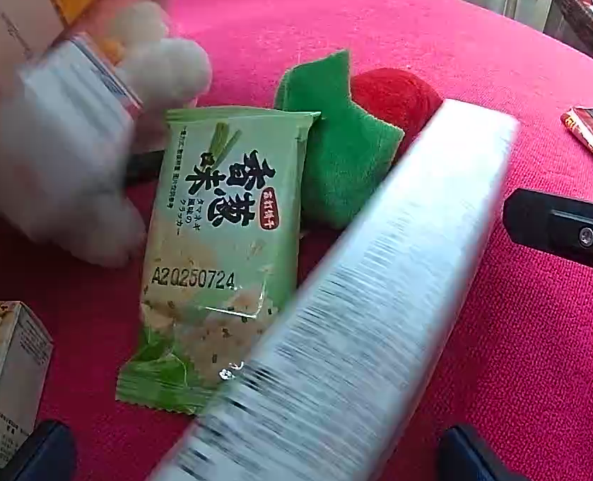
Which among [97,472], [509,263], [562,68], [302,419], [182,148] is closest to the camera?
[302,419]

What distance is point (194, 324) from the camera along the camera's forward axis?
109mm

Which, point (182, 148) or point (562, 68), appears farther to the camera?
point (562, 68)

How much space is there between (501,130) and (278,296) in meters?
0.101

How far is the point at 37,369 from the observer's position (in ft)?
0.349

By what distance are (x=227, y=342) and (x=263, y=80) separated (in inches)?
7.48

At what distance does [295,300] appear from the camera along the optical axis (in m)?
0.087

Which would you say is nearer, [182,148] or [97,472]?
[97,472]

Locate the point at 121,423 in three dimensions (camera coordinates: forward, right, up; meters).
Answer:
(0.104, -0.047, -0.049)

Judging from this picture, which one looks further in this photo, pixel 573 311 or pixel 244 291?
pixel 573 311

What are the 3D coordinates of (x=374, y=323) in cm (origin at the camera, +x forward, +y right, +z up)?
(8.2, 1.5, -1.6)

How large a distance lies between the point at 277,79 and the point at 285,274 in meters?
0.179

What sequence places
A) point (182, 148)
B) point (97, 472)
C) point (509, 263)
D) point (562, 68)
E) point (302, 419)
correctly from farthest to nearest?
point (562, 68), point (509, 263), point (182, 148), point (97, 472), point (302, 419)

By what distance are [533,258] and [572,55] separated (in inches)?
15.36

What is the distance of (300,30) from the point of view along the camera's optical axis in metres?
0.322

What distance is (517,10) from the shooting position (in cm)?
161.0

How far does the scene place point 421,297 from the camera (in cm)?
8.7

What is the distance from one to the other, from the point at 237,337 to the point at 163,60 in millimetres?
103

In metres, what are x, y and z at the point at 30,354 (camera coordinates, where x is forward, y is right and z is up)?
(0.103, -0.075, -0.030)

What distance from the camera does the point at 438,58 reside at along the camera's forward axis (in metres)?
0.305

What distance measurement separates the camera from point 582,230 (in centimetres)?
10.0

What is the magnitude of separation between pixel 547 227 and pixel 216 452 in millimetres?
109

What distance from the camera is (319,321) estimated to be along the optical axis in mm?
82
